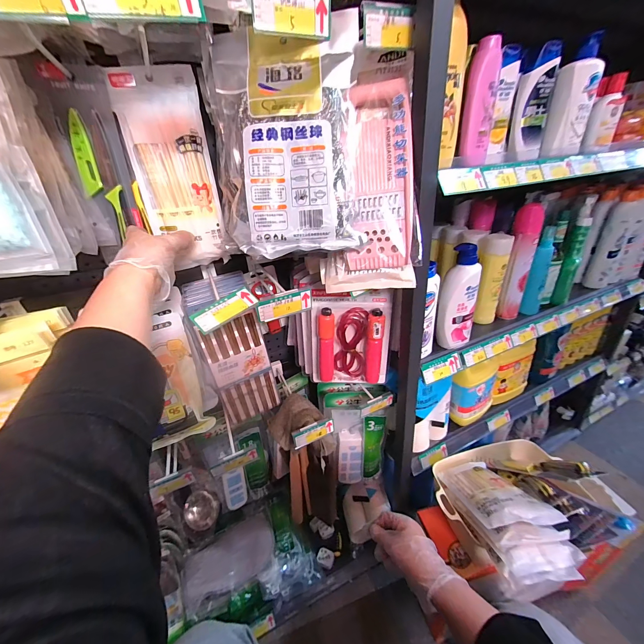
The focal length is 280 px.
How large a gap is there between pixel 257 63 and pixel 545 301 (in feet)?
2.625

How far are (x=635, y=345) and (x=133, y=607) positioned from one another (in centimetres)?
158.1

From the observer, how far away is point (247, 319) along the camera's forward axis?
1.762ft

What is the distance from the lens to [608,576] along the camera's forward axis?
789 millimetres

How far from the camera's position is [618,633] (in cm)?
72.1

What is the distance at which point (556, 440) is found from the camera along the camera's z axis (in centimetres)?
111.8

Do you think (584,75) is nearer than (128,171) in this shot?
No

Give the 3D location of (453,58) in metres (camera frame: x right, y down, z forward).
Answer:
(0.185, -0.370, 0.397)

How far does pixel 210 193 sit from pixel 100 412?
377 millimetres

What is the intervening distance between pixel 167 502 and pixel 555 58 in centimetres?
120.2

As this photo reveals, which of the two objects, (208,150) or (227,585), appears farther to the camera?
(227,585)

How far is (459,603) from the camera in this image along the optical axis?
0.386 m

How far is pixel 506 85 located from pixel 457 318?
0.401m

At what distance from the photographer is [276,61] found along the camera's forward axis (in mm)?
339

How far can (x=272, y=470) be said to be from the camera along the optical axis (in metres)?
0.835

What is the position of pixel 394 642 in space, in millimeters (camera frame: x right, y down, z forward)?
(185, 816, 718)

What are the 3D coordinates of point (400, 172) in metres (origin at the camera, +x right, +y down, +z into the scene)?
(0.112, -0.213, 0.402)

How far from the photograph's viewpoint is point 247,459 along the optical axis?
0.537 m

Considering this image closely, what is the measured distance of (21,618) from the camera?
123 mm

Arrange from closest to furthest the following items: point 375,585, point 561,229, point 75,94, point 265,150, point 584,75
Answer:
point 265,150 < point 75,94 < point 584,75 < point 561,229 < point 375,585

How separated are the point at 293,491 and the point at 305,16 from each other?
92.0 cm

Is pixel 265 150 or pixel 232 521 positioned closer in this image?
pixel 265 150

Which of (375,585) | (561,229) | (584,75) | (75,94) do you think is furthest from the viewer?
(375,585)
